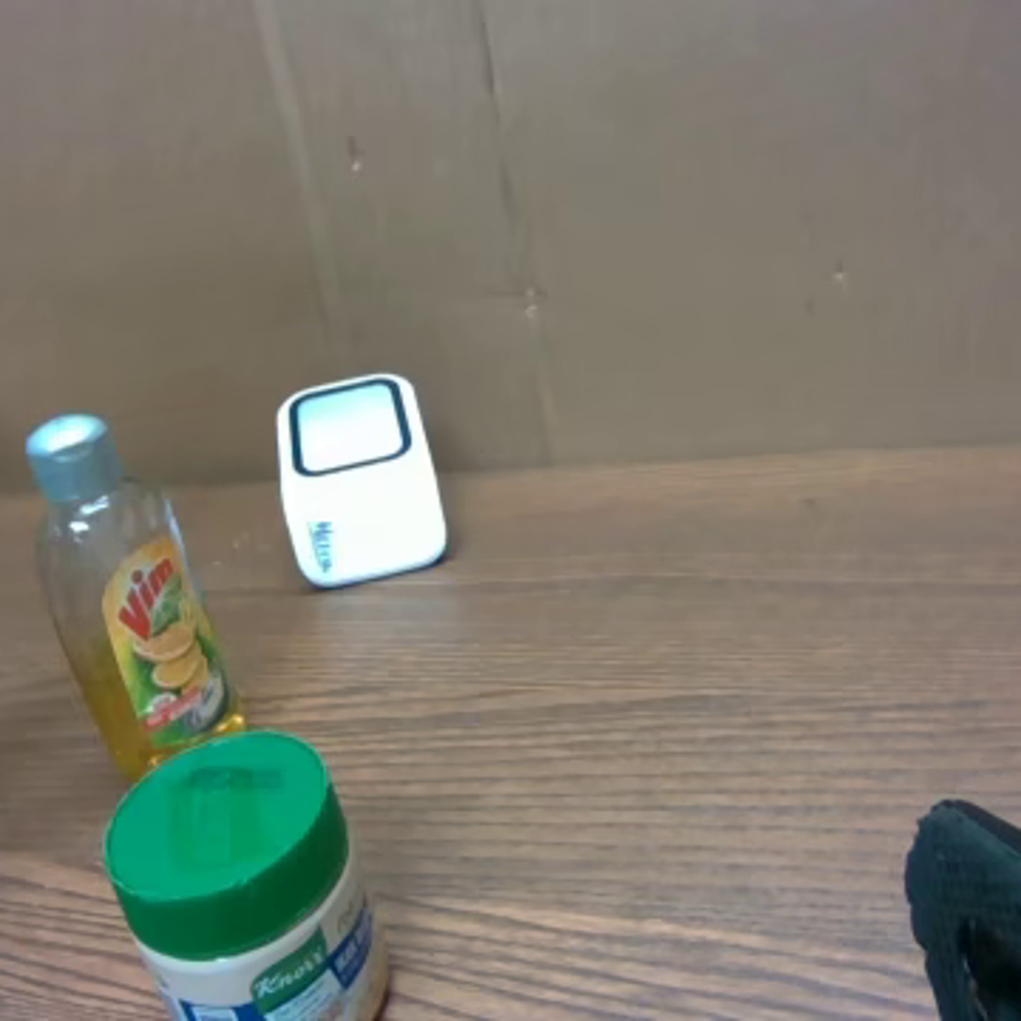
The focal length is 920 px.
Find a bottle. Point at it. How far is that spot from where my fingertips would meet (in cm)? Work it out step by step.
Where the fingertips would meet: pixel (469, 844), depth ≈ 9.5 cm
Bottle: pixel (134, 633), depth ≈ 37.2 cm
Ahead = object depth − fingertip depth = 37.2 − 9.5 = 27.7 cm
Right of the fingertips ≈ -13.6 cm
Down from the fingertips ≈ 1.7 cm
Straight-line distance = √(ahead² + right² + down²) = √(27.7² + (-13.6)² + 1.7²) = 30.9 cm
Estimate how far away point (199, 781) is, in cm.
27.7
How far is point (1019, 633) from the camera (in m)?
0.397
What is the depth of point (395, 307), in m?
0.637
